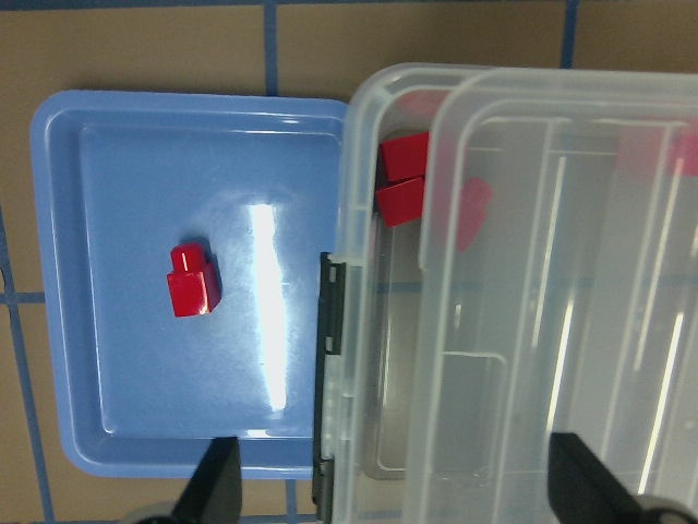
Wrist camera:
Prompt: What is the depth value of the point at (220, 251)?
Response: 43.3 cm.

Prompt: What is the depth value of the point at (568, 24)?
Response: 39.9 cm.

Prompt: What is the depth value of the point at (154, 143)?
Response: 40.9 cm.

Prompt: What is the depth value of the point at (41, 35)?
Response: 39.0 cm.

